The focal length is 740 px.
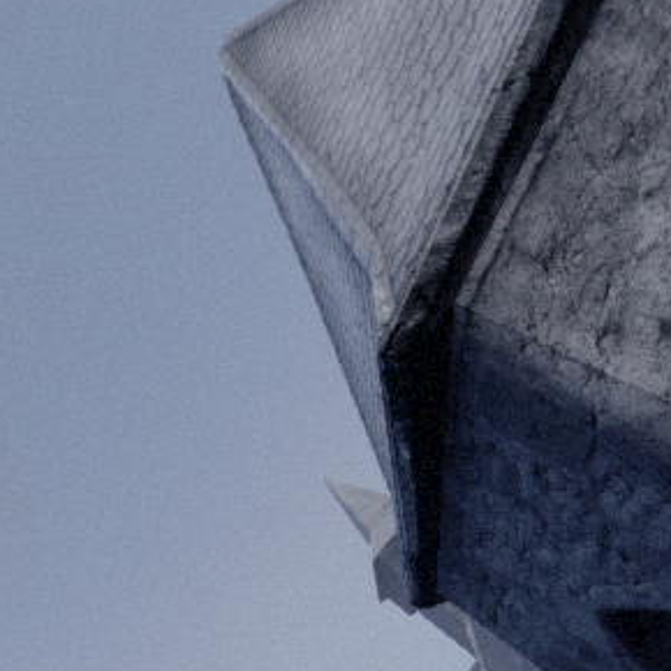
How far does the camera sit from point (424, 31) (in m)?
4.17

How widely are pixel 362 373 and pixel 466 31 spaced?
2.32 metres

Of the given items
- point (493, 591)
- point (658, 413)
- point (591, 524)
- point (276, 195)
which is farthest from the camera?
point (276, 195)

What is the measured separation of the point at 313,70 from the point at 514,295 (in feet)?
10.5

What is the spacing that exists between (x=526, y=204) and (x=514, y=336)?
1.72ft

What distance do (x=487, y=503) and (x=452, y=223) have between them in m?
1.59

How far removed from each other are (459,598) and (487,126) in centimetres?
315

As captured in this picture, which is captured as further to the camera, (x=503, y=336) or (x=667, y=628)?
(x=667, y=628)

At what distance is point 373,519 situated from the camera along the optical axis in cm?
3109

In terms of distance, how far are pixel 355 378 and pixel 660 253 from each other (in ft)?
10.3

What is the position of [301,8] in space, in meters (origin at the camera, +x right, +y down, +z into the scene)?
(-0.26, -2.57, 6.13)

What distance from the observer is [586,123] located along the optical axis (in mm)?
2928

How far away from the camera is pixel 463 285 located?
3099 mm

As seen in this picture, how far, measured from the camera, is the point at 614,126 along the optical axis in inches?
113

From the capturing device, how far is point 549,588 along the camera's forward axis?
3943mm

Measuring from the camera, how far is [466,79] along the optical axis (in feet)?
11.7

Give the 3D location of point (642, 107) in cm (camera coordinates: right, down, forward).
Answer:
(113, -83, 283)

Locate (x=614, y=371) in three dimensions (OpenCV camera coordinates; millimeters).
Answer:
(1042, 144, 2775)

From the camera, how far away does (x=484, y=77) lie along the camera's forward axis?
333 centimetres

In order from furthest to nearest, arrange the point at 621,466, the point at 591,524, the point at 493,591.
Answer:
the point at 493,591 > the point at 591,524 > the point at 621,466

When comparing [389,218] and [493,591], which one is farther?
[493,591]

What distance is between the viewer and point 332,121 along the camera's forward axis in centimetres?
494
